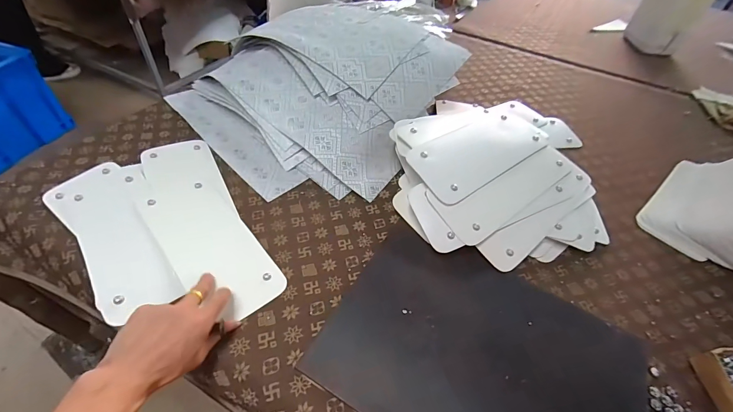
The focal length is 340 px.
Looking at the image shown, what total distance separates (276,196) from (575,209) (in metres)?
0.538

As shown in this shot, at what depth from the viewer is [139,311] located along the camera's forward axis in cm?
38.7

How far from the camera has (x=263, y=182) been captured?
0.642 metres

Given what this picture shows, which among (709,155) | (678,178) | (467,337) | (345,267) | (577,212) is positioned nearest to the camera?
(467,337)

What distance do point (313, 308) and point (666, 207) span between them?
692 millimetres

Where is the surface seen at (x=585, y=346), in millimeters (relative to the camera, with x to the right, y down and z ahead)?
(306, 197, 474)

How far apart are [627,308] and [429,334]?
320 mm

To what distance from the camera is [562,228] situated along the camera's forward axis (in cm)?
56.9

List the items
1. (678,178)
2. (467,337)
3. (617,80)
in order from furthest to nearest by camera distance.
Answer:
1. (617,80)
2. (678,178)
3. (467,337)

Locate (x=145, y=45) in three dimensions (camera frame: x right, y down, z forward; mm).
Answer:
(-1059, -771, 1630)

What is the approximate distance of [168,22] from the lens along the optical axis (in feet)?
6.923

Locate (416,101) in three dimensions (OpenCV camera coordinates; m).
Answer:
(0.103, -0.217, 0.706)

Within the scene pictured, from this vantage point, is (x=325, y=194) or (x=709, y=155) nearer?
(x=325, y=194)

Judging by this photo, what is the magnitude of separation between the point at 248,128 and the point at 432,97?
0.400m

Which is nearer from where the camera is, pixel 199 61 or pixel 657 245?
pixel 657 245

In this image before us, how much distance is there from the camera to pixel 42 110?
1615 millimetres

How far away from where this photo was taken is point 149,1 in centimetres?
156.2

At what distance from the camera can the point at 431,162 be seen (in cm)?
56.8

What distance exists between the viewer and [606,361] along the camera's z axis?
462 millimetres

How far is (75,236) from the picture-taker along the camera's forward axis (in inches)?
20.62

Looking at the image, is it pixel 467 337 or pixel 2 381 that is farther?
pixel 2 381

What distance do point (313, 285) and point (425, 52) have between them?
55.0 centimetres

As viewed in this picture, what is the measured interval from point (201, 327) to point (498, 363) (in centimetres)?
37.4
